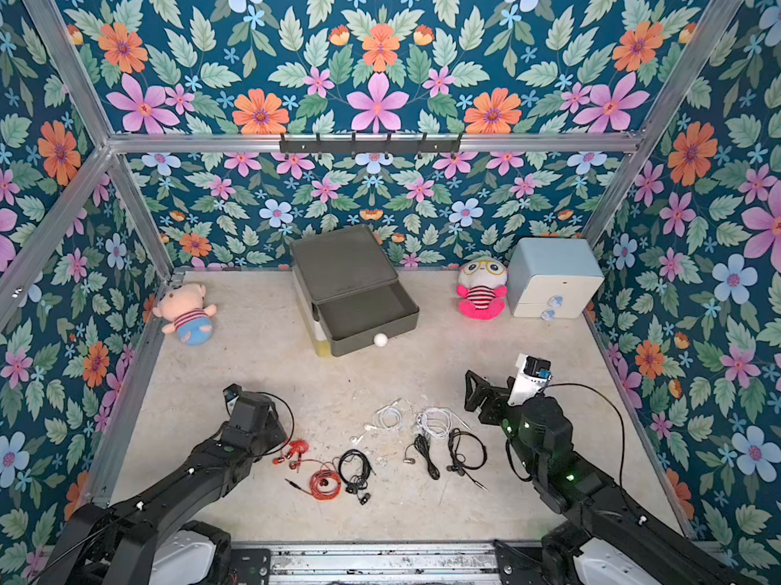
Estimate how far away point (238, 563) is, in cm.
76.1
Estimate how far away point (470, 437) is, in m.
0.91
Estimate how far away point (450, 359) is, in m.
1.04
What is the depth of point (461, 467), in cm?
86.9
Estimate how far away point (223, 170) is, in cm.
101.5
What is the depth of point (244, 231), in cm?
116.6
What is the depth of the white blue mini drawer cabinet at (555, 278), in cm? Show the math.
Edges: (555, 239), (555, 318)
Actual span ≈ 20.0 cm
Span in pixels = 318 − 239 = 79 px
Focal length ≈ 420 px
Distance = focal length × actual span ÷ span in pixels = 420 × 20.0 ÷ 79 = 106.3 cm
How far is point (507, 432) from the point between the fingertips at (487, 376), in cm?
14.3
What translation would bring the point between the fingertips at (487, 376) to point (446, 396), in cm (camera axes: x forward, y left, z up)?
15.2, 4.5, -7.1
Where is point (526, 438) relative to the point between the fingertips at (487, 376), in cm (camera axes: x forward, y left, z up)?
-19.1, 0.5, -6.3
